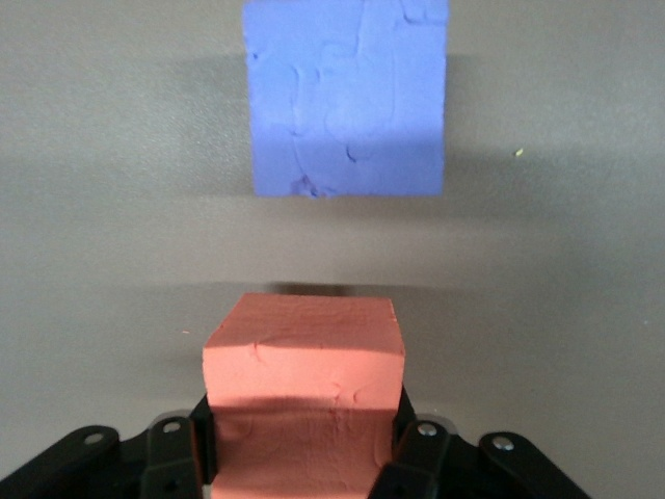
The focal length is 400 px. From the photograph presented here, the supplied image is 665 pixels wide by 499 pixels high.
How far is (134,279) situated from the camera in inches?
7.86

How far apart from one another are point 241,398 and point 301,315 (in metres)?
0.04

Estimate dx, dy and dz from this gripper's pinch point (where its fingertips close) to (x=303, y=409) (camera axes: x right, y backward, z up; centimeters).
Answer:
(0.1, 4.3, 1.5)

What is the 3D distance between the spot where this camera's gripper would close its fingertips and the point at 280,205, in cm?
9.1

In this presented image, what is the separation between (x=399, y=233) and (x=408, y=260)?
1.4cm

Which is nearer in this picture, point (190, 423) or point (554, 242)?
point (190, 423)

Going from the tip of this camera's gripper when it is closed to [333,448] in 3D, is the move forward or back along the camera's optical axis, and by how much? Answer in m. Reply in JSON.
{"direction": "back", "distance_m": 0.039}

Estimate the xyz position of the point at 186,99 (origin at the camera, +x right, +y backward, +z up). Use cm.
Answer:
(-6.7, -18.0, 7.0)

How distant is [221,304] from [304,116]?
0.11m

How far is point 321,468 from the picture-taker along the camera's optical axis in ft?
0.41

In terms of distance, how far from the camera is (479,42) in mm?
174

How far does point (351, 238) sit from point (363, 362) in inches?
3.37

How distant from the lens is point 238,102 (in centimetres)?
18.0

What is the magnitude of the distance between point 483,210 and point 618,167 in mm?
65

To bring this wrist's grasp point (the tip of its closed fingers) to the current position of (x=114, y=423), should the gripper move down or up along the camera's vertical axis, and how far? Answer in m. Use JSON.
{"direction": "down", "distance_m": 0.031}

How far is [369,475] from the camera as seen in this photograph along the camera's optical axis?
0.420ft

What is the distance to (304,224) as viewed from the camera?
19.3 centimetres

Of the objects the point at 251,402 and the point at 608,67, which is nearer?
the point at 251,402

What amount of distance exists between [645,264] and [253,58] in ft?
0.67

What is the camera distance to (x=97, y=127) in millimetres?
183

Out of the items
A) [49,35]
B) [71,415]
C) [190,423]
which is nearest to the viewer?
[190,423]

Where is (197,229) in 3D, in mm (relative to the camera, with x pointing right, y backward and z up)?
(-66, -194, 12)

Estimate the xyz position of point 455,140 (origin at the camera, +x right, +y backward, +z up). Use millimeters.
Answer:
(55, -184, 52)

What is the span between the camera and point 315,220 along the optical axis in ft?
0.63

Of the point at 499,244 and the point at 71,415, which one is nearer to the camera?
the point at 499,244

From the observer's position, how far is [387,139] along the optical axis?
5.03 inches

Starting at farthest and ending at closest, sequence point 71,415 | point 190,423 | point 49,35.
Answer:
point 71,415, point 49,35, point 190,423
